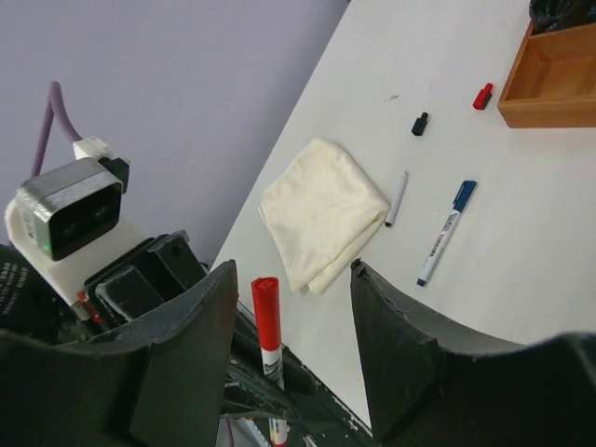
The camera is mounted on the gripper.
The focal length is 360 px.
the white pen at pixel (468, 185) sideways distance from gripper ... 8.1 inches to the right
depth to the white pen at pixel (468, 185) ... 16.9 inches
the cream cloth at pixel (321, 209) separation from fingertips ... 17.4 inches
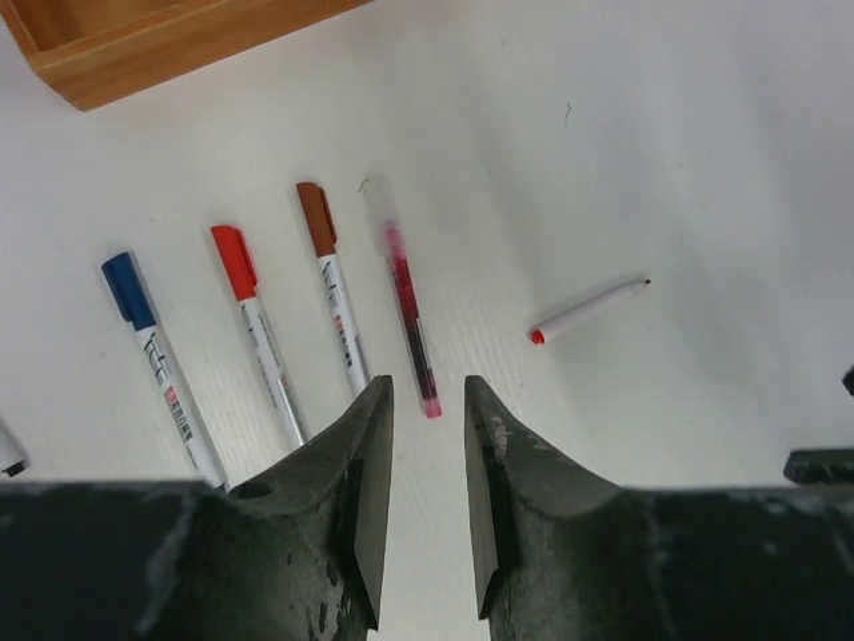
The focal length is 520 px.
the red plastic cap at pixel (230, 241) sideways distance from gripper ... 4.2 inches to the left
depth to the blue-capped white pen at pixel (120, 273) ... 10.4 inches
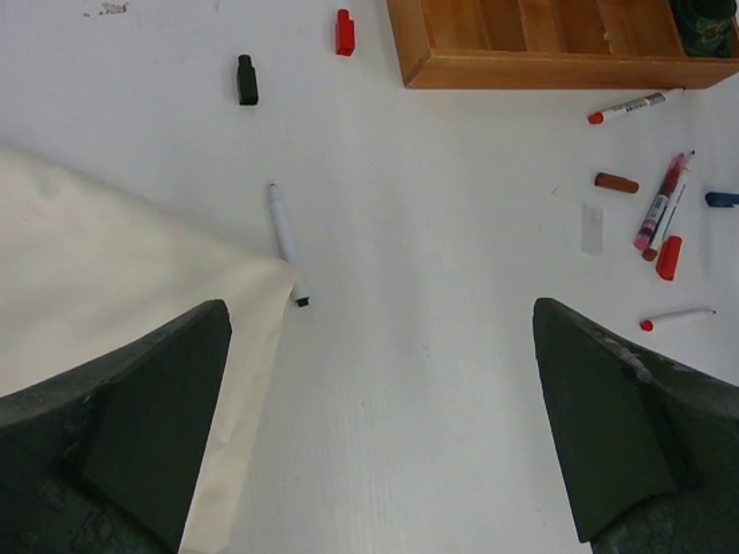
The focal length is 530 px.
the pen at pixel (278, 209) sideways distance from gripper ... 2.7 inches to the left
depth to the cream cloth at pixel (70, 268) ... 11.3 inches
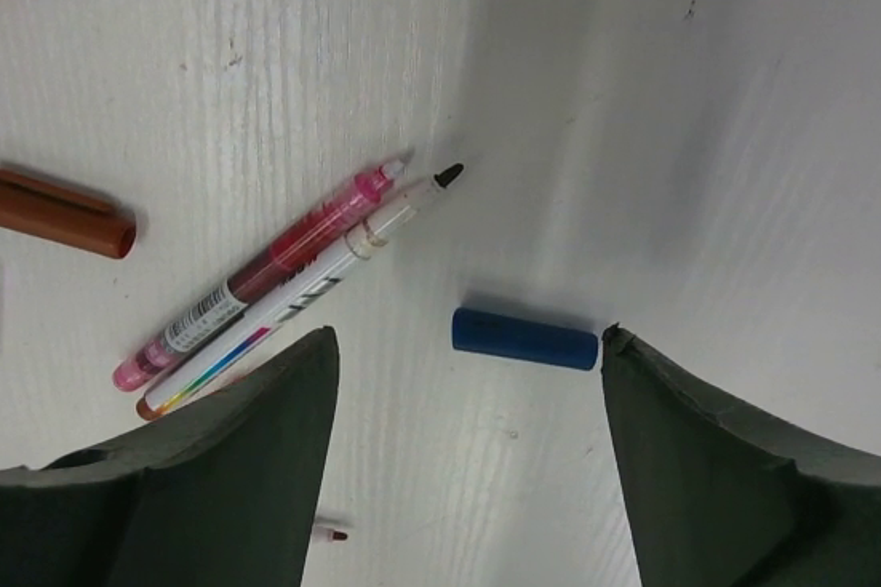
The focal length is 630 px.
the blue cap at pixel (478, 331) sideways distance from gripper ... 0.1 inches to the right
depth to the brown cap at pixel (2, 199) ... 6.3 inches
